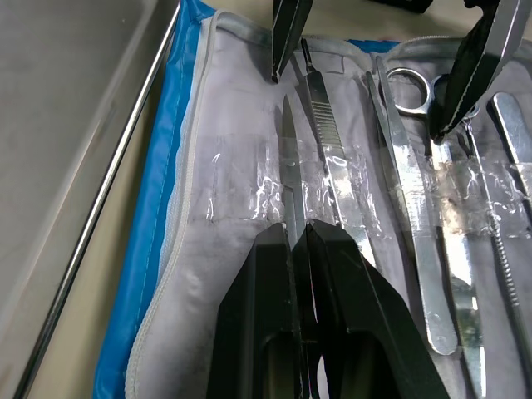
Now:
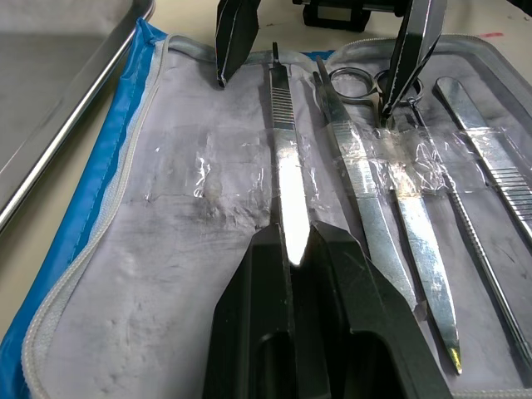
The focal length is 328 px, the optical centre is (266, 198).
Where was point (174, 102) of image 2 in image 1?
[224, 98]
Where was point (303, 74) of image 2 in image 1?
[357, 71]
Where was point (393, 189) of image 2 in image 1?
[441, 225]
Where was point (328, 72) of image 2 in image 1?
[384, 72]
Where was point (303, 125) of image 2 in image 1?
[358, 140]
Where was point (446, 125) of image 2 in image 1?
[497, 154]
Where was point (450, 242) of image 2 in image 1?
[487, 286]
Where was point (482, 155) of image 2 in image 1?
[528, 195]
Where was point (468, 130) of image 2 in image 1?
[518, 163]
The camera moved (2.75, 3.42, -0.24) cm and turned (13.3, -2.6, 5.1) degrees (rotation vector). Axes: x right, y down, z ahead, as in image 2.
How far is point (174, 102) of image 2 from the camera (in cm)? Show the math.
Match in image 1: (224, 98)
Lens distortion: small
Without the rotation = (224, 98) rotated by (-13.3, 2.6, -5.1) degrees = (235, 180)
Parallax in y = 180 - 102 = 78 px
Pixels from centre = 180 - 198 = -18 px
Depth = (focal length * move down - pixels from centre * move ahead) / parallax = (328 * 3.42 - (-18) * (-0.24)) / 78 = (1121.76 - 4.32) / 78 = 1117.44 / 78 = 14.3 cm
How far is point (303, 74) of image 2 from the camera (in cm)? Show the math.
Match in image 1: (357, 71)
Lens distortion: small
Without the rotation = (357, 71) rotated by (-13.3, 2.6, -5.1) degrees = (359, 144)
Parallax in y = 144 - 74 = 70 px
Pixels from centre = 144 - 198 = -54 px
Depth = (focal length * move down - pixels from centre * move ahead) / parallax = (328 * 3.42 - (-54) * (-0.24)) / 70 = (1121.76 - 12.96) / 70 = 1108.8 / 70 = 15.8 cm
